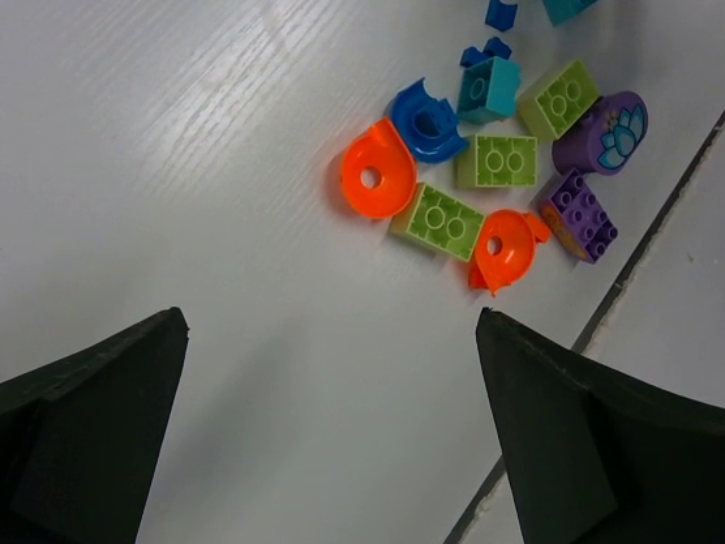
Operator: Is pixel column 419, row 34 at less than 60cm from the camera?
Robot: Yep.
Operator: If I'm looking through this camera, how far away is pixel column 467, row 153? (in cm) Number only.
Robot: 31.0
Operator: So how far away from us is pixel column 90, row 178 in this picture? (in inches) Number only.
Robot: 9.6
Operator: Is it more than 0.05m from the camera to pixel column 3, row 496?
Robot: Yep.
